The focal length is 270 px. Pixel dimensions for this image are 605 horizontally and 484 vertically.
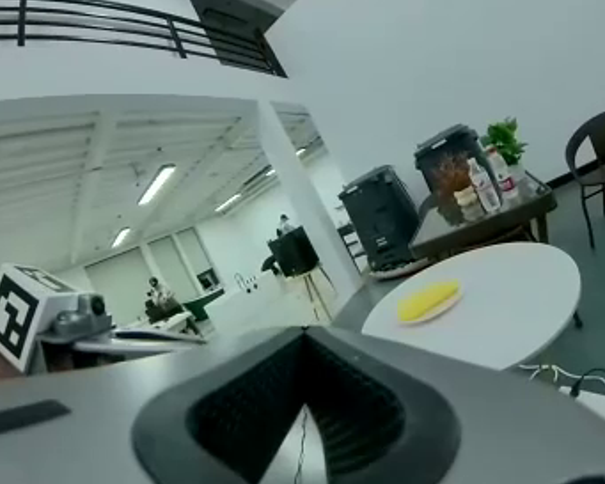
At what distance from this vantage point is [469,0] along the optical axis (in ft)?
6.311

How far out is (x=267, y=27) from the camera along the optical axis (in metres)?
5.388

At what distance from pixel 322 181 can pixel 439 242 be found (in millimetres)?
5047

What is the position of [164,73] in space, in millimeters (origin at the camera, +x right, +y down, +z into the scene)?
(-1266, -1470, 1971)

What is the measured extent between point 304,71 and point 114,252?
6.073 m

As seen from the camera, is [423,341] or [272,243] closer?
[423,341]

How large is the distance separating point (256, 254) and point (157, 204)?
9.250 feet

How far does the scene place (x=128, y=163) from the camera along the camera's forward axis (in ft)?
10.226

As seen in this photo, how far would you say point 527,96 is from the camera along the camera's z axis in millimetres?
2017

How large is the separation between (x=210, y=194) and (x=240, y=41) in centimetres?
372.3

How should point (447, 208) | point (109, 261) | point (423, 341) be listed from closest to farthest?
point (423, 341), point (447, 208), point (109, 261)

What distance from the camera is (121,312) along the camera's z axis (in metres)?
5.820

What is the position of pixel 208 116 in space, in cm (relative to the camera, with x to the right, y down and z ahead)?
(-121.5, -157.4, 308.2)

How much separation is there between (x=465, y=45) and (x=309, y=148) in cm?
407.5

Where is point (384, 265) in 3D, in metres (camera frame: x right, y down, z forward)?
(0.853, 0.254, 2.769)

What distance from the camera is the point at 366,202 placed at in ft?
8.732

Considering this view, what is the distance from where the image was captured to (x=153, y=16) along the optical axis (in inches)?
87.11

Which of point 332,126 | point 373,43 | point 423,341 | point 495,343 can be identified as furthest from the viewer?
point 332,126

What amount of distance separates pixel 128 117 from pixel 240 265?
17.933ft

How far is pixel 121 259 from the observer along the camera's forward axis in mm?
6120

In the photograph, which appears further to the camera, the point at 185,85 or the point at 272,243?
the point at 272,243

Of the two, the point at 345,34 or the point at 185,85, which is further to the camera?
the point at 345,34

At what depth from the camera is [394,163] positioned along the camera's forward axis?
3164 mm
